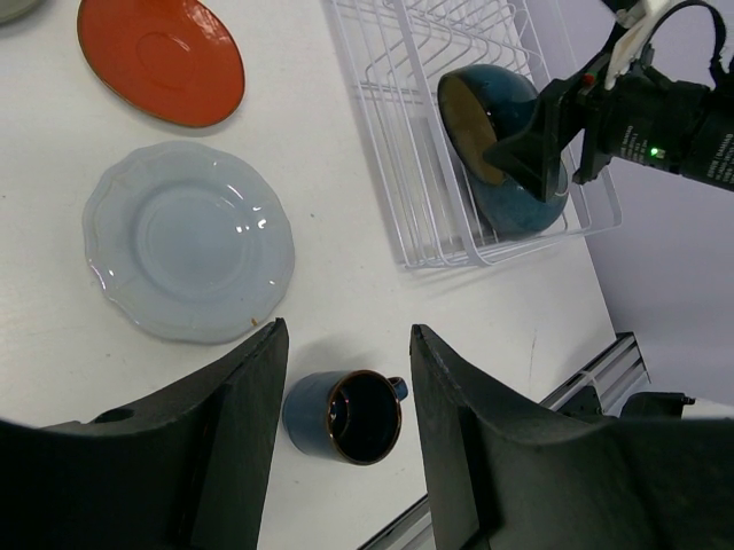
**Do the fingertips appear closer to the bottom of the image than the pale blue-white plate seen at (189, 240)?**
yep

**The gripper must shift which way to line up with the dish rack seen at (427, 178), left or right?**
right

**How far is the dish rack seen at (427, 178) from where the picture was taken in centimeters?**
51.7

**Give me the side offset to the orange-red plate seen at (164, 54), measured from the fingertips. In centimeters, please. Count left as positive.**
15.3

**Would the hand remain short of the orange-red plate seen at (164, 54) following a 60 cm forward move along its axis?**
nope

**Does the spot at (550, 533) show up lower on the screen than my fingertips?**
yep

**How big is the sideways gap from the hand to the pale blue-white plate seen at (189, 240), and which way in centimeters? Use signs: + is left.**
12.6

